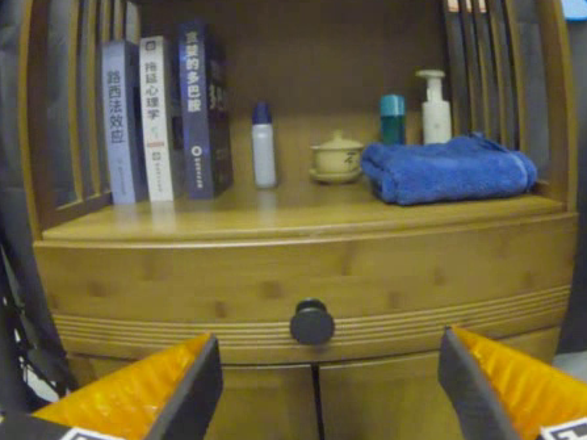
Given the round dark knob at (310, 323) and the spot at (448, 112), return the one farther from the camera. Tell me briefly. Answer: The farther one is the spot at (448, 112).
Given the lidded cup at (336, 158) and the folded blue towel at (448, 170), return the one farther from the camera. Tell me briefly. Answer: The farther one is the lidded cup.
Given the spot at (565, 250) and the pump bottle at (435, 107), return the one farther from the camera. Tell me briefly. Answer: The farther one is the pump bottle at (435, 107).
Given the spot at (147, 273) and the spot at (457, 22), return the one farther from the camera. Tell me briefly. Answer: The farther one is the spot at (457, 22).
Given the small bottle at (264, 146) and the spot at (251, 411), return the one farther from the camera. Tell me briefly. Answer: The farther one is the small bottle at (264, 146).
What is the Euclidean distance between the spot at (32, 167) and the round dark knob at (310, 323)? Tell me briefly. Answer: About 31.0 cm apart.
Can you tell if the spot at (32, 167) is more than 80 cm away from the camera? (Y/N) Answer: N
